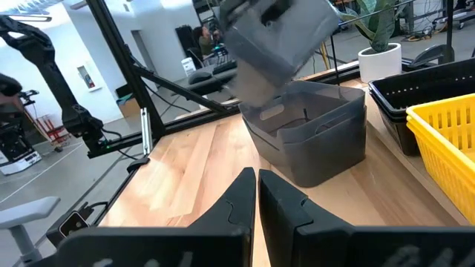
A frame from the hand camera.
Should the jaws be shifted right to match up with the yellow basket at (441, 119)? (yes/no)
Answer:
Yes.
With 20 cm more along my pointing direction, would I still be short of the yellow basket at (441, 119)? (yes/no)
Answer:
No.
